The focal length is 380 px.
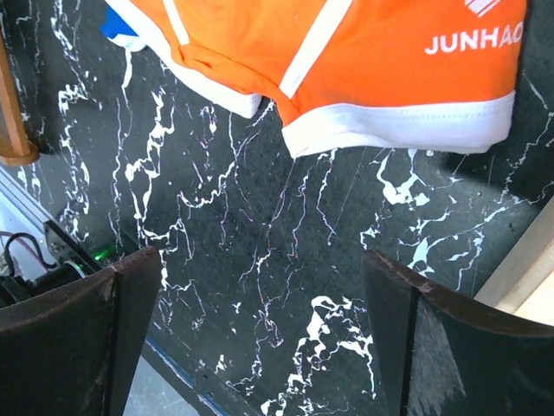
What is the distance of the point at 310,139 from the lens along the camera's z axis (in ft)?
0.60

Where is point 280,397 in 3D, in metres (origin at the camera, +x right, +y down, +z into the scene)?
(0.003, 0.183, 0.360)

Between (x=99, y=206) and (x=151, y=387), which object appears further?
(x=151, y=387)

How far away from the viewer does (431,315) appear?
8.4cm

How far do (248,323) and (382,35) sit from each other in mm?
270

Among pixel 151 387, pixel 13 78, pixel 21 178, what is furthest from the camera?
pixel 151 387

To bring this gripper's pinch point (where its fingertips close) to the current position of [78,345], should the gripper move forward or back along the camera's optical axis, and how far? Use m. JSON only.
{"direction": "back", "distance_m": 0.061}

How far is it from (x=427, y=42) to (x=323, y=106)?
5.2cm

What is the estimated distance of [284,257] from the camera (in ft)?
0.91

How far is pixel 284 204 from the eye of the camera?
0.25 metres

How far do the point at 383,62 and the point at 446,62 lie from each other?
0.075 ft

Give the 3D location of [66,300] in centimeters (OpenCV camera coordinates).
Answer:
(-5.1, 2.2, 9.0)

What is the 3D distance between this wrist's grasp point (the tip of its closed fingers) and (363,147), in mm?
92

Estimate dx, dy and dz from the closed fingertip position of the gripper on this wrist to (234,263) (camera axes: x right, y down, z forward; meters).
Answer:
(-0.029, 0.028, 0.167)

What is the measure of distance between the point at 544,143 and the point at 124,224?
0.37m

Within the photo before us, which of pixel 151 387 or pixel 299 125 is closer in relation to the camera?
pixel 299 125

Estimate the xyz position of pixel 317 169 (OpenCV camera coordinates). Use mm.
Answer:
(24, -23, 227)

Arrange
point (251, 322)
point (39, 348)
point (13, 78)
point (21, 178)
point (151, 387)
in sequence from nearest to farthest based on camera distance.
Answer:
point (39, 348) < point (251, 322) < point (13, 78) < point (21, 178) < point (151, 387)

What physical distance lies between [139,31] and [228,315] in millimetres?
246

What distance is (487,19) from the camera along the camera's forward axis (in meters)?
0.12

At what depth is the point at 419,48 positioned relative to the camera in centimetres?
13.6

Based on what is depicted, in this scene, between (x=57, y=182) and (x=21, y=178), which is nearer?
(x=57, y=182)

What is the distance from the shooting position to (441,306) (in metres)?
0.08

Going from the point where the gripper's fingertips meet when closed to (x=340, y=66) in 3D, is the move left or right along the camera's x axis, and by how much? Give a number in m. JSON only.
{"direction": "right", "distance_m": 0.034}

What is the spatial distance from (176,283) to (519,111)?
13.17 inches

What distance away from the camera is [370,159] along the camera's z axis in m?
0.20

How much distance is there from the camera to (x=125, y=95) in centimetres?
31.0
